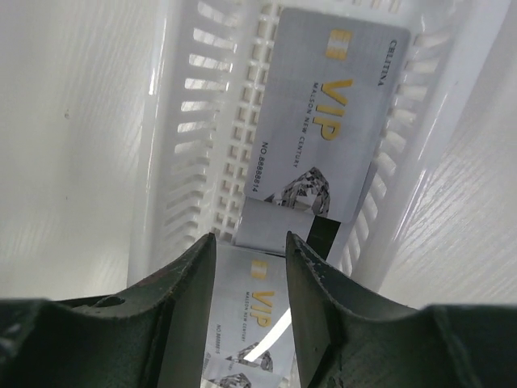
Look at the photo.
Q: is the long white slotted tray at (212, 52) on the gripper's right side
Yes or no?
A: no
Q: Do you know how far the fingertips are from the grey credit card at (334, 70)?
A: About 3.3 inches from the grey credit card at (334, 70).
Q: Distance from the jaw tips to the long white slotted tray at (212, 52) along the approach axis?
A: About 2.7 inches.
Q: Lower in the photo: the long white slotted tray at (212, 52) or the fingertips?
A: In the photo, the fingertips appear lower than the long white slotted tray at (212, 52).
